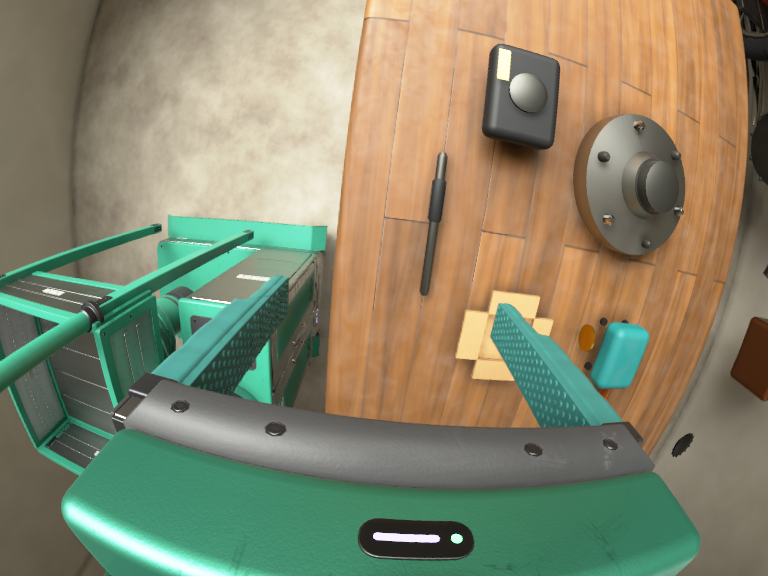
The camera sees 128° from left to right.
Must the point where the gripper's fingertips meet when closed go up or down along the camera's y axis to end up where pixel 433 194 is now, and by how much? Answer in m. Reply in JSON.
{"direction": "up", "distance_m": 0.155}

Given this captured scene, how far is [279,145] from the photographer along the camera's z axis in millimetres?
1241

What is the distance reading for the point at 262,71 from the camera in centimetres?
114.2

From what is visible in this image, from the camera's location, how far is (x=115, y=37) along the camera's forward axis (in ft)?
3.360

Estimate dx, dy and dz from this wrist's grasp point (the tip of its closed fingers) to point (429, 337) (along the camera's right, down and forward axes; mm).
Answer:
(75, 75, 392)

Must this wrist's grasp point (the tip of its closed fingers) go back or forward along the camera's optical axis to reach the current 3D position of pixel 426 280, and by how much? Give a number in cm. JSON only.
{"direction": "forward", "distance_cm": 34.3}

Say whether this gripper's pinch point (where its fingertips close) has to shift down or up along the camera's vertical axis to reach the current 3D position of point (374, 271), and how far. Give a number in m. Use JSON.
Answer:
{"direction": "up", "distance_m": 0.039}

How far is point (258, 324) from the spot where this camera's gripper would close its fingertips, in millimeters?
84

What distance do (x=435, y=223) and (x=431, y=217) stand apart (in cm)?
1.1

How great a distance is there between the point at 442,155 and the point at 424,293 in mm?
222

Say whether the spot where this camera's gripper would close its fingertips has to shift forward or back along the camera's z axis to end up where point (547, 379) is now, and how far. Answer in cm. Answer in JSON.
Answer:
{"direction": "back", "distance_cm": 7.8}

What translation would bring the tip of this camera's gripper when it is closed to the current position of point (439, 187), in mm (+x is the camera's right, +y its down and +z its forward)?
(79, -165, 295)

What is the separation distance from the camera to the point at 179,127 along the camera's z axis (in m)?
1.202

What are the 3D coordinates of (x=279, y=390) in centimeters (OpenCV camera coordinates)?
(-24.4, 23.9, 75.4)

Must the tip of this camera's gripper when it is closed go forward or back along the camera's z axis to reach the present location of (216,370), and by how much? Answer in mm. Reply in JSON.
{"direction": "back", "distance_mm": 97}

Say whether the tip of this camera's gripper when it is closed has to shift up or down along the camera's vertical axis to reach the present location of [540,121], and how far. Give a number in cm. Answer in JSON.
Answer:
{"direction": "up", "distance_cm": 25.1}

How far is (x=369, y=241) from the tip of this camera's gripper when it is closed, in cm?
35.3

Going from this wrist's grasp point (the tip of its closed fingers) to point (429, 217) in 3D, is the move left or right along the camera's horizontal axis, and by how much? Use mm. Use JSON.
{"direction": "right", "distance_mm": 65}

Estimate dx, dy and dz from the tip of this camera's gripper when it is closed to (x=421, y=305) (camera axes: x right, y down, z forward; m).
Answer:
(0.058, 0.017, 0.373)
